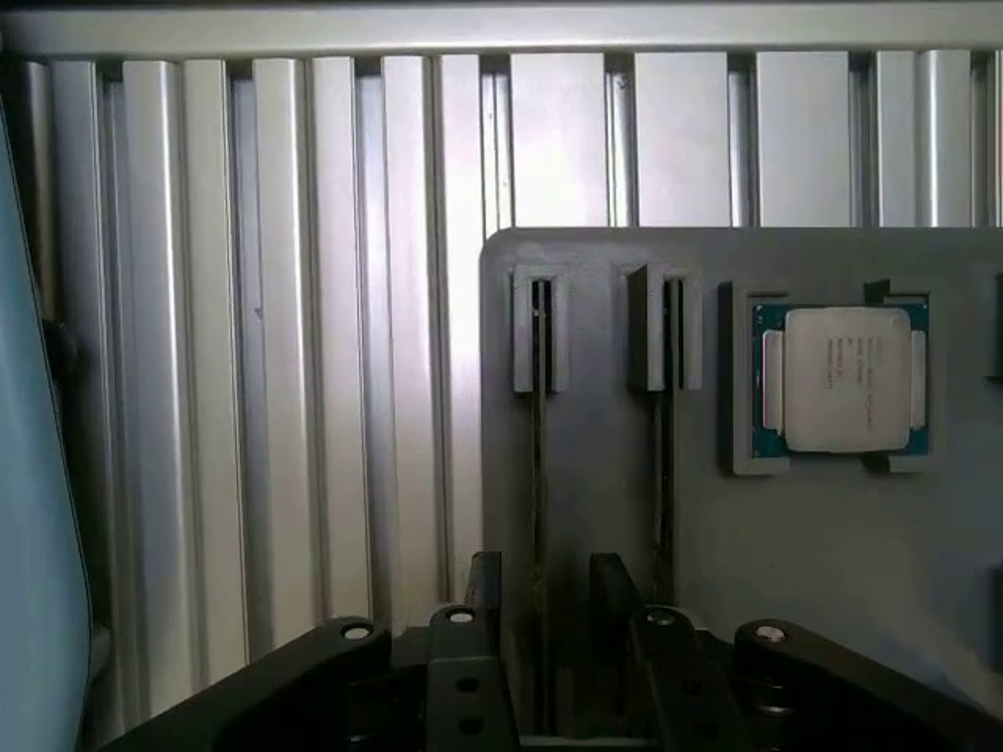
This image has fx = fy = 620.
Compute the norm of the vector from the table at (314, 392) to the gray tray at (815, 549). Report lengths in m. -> About 0.165 metres.
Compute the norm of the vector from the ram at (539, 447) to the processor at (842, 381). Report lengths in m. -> About 0.090 metres.
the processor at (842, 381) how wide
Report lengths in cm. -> 5.1 centimetres wide.
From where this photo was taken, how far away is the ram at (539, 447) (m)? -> Approximately 0.186 metres.
